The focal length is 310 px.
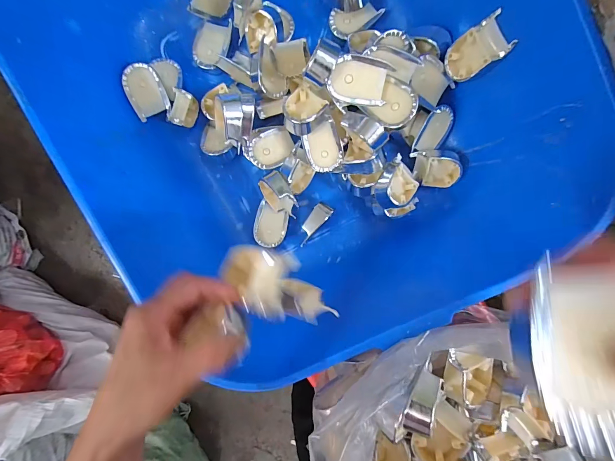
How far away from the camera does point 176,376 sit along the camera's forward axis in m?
0.191

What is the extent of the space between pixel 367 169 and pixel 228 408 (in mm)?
943

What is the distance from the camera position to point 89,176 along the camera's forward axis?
344 millimetres

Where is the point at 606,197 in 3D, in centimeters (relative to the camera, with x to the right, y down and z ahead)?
(28.7, -3.2, 29.6)

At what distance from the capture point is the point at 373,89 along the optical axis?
0.351m

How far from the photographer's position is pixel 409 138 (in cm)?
42.7

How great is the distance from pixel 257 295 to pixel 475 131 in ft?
1.206

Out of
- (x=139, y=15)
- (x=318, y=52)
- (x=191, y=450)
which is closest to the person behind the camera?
(x=318, y=52)

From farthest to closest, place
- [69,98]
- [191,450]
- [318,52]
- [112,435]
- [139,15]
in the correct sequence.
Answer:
[191,450], [139,15], [69,98], [318,52], [112,435]

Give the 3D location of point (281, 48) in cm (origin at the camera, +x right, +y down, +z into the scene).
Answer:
(-3.1, -21.7, 36.8)

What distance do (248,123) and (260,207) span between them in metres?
0.123

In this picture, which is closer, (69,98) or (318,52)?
(318,52)

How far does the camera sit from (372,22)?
0.422m

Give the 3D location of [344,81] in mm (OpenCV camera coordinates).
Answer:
(42, -168, 347)

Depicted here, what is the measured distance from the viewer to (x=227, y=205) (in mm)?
477

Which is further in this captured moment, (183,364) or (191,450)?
(191,450)

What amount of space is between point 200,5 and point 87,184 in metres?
0.279

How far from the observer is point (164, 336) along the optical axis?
8.16 inches

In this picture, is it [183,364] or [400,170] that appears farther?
[400,170]

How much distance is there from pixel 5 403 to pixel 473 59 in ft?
3.821

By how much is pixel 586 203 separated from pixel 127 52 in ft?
1.953

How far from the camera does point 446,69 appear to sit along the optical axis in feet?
1.246

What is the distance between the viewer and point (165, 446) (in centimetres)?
88.5
